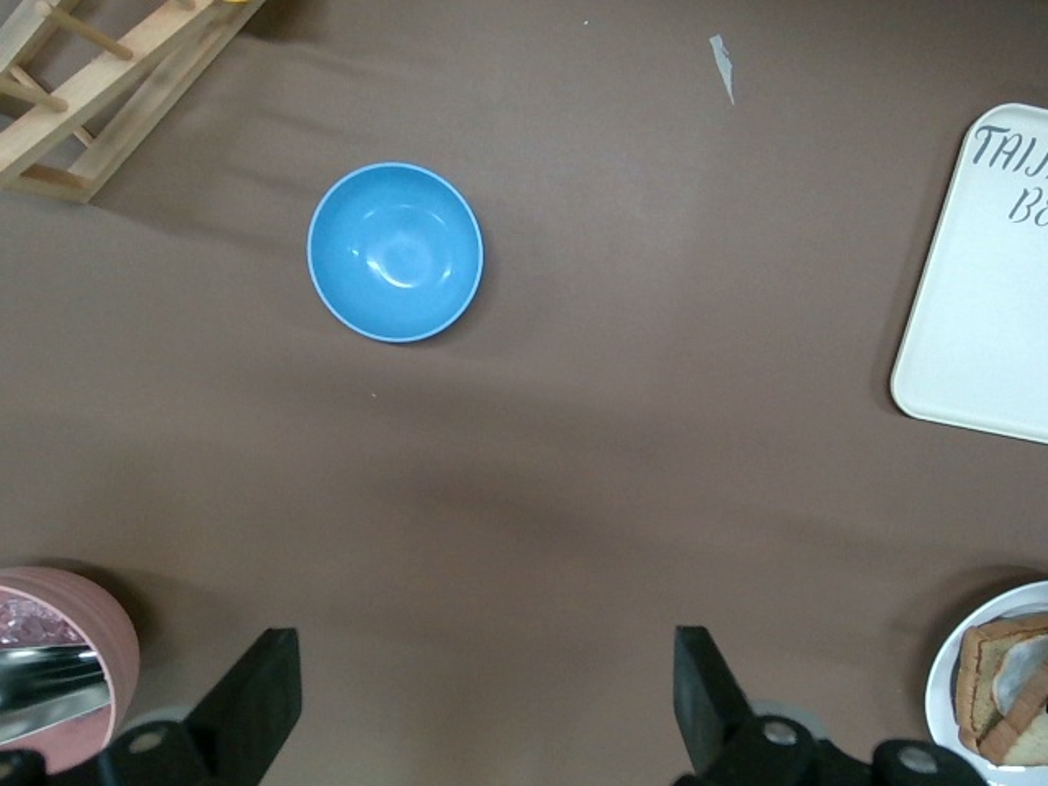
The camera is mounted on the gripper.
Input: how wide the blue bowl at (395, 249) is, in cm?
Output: 13.5 centimetres
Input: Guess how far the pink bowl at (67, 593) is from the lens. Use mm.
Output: 525 millimetres
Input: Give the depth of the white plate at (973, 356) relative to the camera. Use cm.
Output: 55.5 centimetres
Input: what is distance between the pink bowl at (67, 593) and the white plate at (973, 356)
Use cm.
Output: 80.3 centimetres
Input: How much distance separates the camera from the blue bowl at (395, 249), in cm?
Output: 52.3 centimetres
